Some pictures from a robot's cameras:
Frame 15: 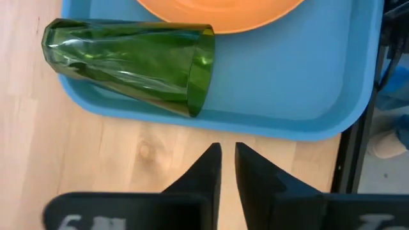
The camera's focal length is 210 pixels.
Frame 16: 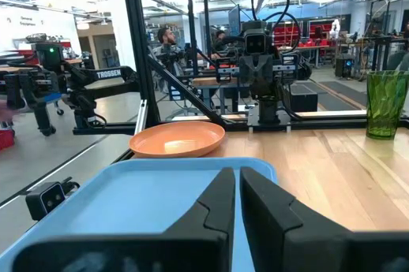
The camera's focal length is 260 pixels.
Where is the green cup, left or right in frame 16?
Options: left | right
right
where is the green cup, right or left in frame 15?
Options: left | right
left
